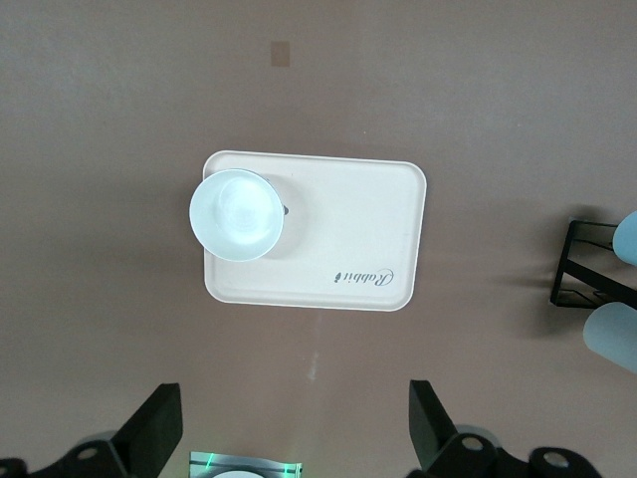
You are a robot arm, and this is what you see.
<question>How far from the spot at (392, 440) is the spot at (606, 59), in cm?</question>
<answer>64.2 centimetres</answer>
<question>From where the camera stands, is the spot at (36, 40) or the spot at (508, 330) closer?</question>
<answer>the spot at (36, 40)</answer>
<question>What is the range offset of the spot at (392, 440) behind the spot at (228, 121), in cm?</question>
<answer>13.3 centimetres</answer>
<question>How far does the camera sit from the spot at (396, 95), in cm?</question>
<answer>50.7 centimetres</answer>
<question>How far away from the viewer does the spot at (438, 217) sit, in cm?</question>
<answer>55.0 centimetres</answer>
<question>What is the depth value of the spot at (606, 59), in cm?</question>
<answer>49.7 centimetres</answer>
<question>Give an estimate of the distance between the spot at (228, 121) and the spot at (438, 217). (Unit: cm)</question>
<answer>31.9 centimetres</answer>
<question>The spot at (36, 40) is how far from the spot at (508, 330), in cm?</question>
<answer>76.9 centimetres</answer>
